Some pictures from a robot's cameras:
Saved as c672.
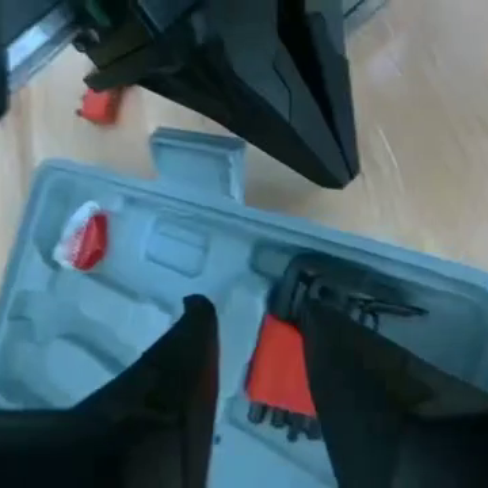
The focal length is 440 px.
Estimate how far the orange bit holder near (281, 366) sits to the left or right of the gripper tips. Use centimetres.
The lateral shift required before the jaws line up with the orange bit holder near (281, 366) is 0.7 centimetres right.

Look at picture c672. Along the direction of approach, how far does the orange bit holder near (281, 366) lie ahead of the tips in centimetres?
Depth-wise, along the approach, the orange bit holder near (281, 366) lies in front of the fingers by 1.9 centimetres.

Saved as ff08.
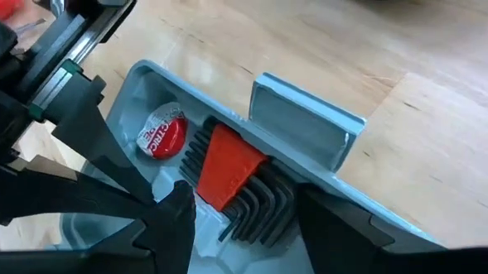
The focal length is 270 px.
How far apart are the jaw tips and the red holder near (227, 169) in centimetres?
The straight-line distance between the gripper tips and the red holder near (227, 169) is 1.9 centimetres.

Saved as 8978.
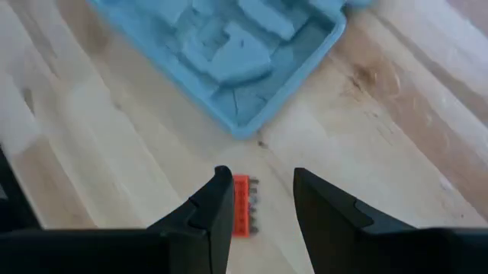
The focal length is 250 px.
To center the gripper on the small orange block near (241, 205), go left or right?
To center on the small orange block near (241, 205), the arm must translate left.

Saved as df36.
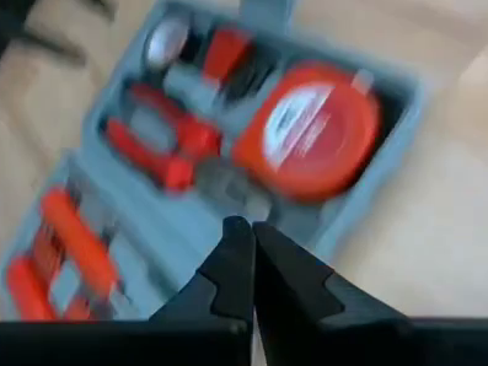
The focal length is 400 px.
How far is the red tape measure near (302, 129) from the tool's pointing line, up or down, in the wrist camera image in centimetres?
In the end effector frame, the vertical misalignment between the approach axis and the red tape measure near (302, 129) is 1.0 centimetres up.

